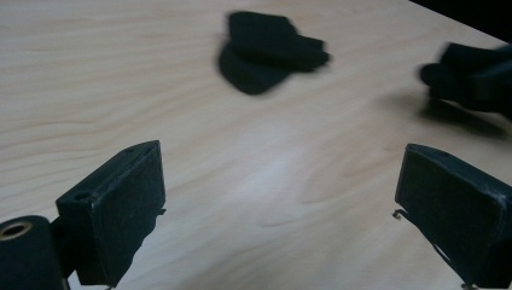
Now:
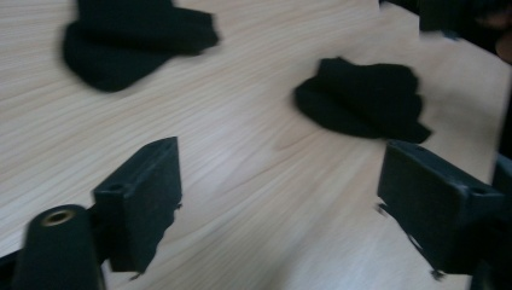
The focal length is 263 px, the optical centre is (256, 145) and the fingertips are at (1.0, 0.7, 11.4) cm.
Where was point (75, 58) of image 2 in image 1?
[230, 69]
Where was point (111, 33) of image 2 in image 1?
[253, 52]
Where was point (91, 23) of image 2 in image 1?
[238, 44]
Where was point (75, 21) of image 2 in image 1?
[228, 43]
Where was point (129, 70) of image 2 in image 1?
[266, 80]
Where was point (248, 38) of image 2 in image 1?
[351, 61]
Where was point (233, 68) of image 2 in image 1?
[342, 84]
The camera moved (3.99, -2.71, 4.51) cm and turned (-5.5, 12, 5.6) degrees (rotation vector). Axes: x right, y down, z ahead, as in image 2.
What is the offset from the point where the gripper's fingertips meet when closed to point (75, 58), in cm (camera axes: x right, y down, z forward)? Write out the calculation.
Match in image 1: (230, 69)
Lens distortion: small
Without the rotation = (230, 69) rotated by (5.5, -12, -5.6) degrees = (161, 42)
Parallax in x = 161 - 75 = 86 px
Pixels from centre = 161 - 256 = -95 px
Depth = (focal length * move right - pixels from centre * move ahead) / parallax = (263 * 3.99 - (-95) * 4.51) / 86 = (1049.37 - (-428.45)) / 86 = 1477.82 / 86 = 17.2 cm
Right of the camera ~ -12.0 cm
Down from the camera ~ -5.7 cm
Offset = (right, down, depth) - fingertips = (-12.0, -5.7, 17.2) - (1.0, 0.7, 11.4) = (-13.0, -6.4, 5.8) cm
Between the fingers? no
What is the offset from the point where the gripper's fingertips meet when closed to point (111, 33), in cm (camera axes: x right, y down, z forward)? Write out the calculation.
Match in image 1: (253, 52)
Lens distortion: small
Without the rotation = (253, 52) rotated by (5.5, -12, -5.6) degrees = (185, 23)
Parallax in x = 185 - 111 = 74 px
Pixels from centre = 185 - 256 = -71 px
Depth = (focal length * move right - pixels from centre * move ahead) / parallax = (263 * 3.99 - (-71) * 4.51) / 74 = (1049.37 - (-320.21)) / 74 = 1369.58 / 74 = 18.5 cm
Right of the camera ~ -10.3 cm
Down from the camera ~ -8.0 cm
Offset = (right, down, depth) - fingertips = (-10.3, -8.0, 18.5) - (1.0, 0.7, 11.4) = (-11.3, -8.7, 7.1) cm
Between the fingers? no
